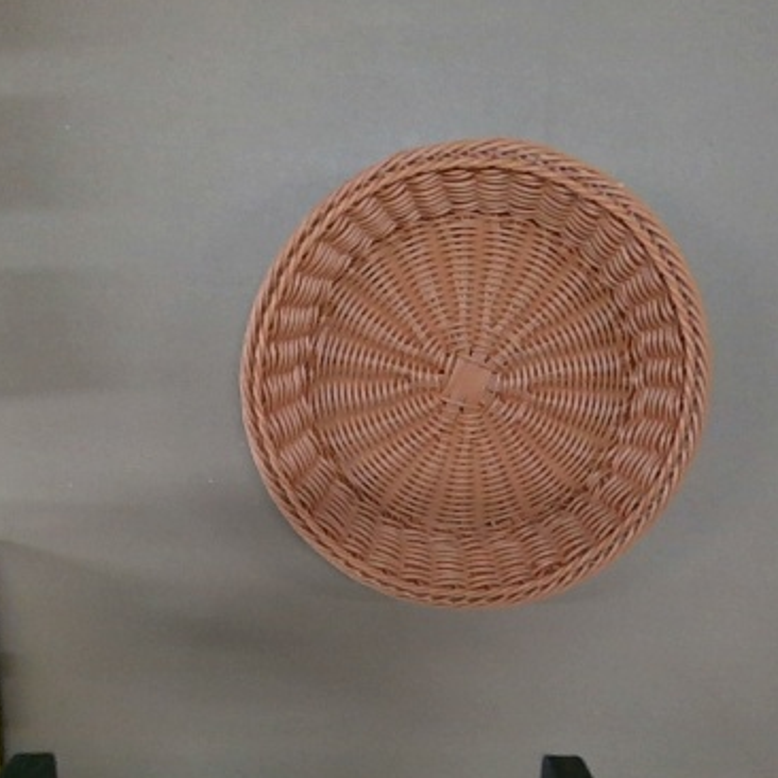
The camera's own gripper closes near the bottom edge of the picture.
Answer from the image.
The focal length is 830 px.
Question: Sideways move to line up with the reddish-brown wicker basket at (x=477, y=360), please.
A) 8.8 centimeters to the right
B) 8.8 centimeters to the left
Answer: A) 8.8 centimeters to the right

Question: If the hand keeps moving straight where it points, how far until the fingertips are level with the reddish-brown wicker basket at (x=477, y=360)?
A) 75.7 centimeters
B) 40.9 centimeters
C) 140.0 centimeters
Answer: B) 40.9 centimeters

